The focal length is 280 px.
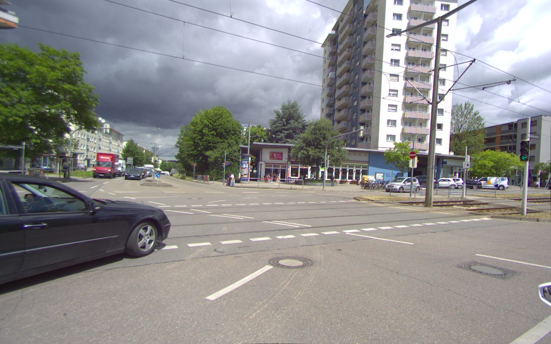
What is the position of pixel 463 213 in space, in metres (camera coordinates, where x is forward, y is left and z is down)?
(11.91, -7.82, 1.59)

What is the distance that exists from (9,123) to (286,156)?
35550mm

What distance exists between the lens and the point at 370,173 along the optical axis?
43824mm

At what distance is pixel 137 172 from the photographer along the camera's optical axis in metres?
36.6

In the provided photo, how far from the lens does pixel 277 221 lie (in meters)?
8.65

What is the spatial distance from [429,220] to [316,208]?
13.9 feet

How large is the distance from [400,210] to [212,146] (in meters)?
43.7

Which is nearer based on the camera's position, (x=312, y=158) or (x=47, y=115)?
(x=47, y=115)

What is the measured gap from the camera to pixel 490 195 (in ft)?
77.6

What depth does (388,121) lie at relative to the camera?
53813mm

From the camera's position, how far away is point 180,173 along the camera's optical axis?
60221 millimetres

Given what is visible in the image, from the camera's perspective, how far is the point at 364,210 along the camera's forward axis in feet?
38.5

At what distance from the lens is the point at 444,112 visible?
54.8 meters

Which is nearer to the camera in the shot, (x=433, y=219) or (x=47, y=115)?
(x=433, y=219)

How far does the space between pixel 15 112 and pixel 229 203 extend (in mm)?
18598

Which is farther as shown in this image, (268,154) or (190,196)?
(268,154)

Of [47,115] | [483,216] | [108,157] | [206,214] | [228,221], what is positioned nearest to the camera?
[228,221]

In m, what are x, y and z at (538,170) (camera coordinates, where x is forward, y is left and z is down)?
(59.11, -54.50, -0.66)

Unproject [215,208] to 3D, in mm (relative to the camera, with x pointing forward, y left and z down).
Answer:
(11126, 2460, 1305)

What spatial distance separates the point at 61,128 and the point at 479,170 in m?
56.3

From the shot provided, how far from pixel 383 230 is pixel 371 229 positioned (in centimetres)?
33

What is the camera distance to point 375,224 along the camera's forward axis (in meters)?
8.78

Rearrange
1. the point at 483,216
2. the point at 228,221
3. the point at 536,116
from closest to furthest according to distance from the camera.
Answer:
the point at 228,221 → the point at 483,216 → the point at 536,116
